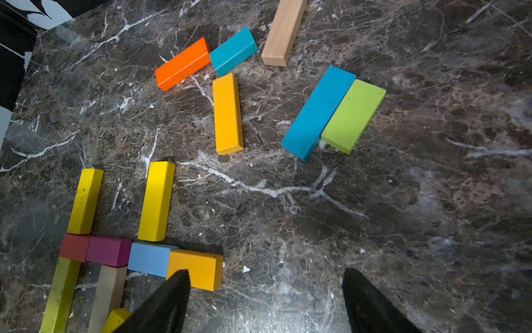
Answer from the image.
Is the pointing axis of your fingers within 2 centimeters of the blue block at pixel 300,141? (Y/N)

N

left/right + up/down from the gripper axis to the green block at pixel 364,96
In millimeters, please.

Right by 93 millimeters, up by 68 millimeters

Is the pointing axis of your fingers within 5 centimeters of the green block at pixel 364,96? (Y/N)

N

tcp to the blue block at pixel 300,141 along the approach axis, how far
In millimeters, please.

116 millimeters

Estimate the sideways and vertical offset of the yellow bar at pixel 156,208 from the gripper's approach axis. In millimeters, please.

Left by 131 millimeters, down by 51 millimeters

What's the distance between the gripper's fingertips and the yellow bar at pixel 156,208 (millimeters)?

185 millimeters

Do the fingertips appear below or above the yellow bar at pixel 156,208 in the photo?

Below

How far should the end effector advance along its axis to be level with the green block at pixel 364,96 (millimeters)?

122 millimeters

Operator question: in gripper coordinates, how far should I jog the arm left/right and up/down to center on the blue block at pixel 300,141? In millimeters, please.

Right by 35 millimeters, up by 29 millimeters

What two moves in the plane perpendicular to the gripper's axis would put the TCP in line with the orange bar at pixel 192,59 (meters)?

Left by 0.101 meters, up by 0.101 meters

